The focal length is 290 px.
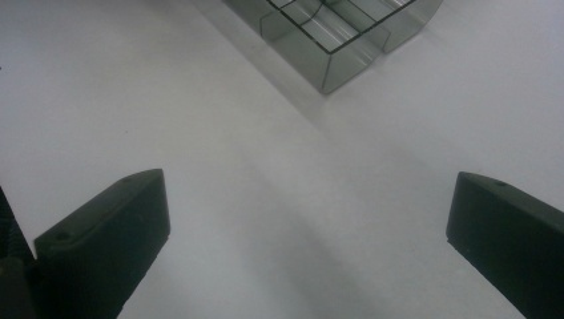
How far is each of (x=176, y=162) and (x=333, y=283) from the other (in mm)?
111

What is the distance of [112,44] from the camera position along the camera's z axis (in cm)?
20.7

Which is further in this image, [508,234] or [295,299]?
[295,299]

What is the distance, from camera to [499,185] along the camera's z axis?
0.08 meters

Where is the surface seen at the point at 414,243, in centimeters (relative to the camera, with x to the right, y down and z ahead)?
(7.3, 4.7, 15.9)

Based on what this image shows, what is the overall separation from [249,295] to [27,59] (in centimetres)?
21.6

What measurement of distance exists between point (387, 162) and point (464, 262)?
68 mm

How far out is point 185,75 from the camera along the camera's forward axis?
199 mm

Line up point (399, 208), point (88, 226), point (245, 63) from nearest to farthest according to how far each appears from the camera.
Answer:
point (88, 226) → point (399, 208) → point (245, 63)

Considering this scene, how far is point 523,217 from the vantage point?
0.218 ft

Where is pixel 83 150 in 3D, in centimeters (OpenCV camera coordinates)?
(-11.9, -0.5, 17.2)

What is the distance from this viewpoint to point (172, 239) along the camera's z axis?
15.4cm

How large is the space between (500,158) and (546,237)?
0.15m

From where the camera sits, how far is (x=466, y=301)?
14.8 cm

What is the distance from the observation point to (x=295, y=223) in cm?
16.1

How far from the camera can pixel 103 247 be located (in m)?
0.06

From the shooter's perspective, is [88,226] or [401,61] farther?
[401,61]

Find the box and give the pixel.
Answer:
(333, 45)
